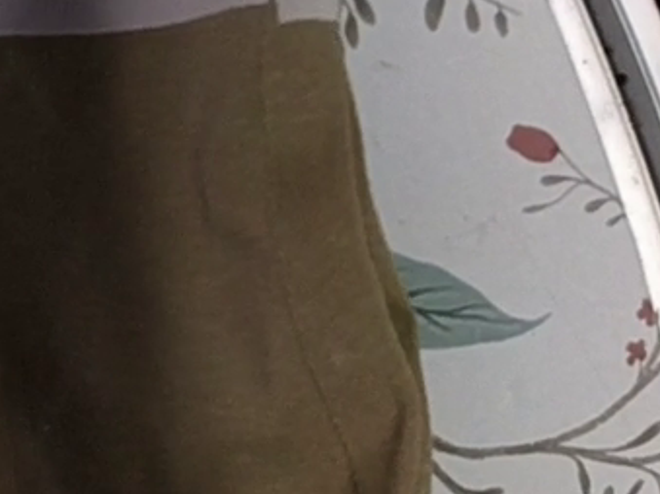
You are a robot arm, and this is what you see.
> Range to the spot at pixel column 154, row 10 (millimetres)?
103 mm
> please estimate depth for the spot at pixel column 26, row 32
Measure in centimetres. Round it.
10 cm
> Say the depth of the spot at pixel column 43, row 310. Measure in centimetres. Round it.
10 cm
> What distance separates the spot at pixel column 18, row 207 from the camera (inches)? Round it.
4 in
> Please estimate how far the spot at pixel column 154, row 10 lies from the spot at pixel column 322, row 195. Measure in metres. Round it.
0.04 m
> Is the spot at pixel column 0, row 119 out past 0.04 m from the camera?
yes
